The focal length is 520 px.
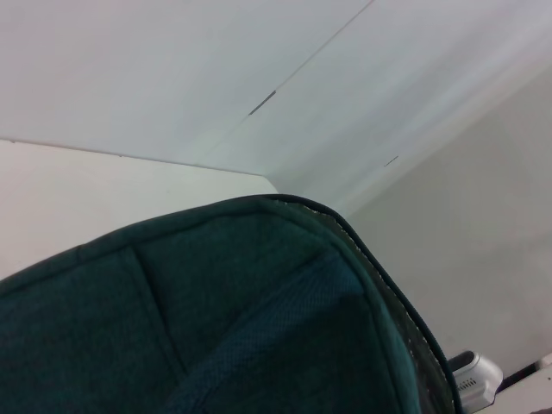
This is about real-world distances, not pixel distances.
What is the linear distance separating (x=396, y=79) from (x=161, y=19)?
1.671ft

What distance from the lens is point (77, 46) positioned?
0.387 m

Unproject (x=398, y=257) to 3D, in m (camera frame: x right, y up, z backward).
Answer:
(0.410, -0.154, -1.690)

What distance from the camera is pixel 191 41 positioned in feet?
1.496

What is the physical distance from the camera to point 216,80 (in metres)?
0.533

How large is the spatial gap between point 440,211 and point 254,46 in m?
1.252

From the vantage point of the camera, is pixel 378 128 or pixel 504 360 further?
pixel 504 360

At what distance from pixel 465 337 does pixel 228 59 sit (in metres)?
1.420

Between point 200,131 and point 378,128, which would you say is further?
point 378,128

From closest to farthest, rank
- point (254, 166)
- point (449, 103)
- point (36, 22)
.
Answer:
point (36, 22) → point (254, 166) → point (449, 103)

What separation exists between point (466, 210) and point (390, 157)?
1.464 ft

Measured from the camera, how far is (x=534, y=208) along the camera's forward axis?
1.543 meters

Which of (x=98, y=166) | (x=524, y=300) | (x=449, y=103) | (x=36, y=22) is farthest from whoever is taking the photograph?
(x=524, y=300)

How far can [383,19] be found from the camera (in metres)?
0.623

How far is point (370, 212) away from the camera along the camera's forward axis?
5.605ft

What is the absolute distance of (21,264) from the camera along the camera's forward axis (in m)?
0.375

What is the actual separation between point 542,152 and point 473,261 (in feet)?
1.226

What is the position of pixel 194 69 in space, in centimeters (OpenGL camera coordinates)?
(-7.1, 13.2, -49.5)

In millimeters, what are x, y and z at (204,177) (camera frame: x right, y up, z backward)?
(-87, 43, -695)

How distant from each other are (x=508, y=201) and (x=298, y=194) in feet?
2.597

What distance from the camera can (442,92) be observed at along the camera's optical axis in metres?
1.051

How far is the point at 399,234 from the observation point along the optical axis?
1.681m

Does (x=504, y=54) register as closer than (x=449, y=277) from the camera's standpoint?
Yes
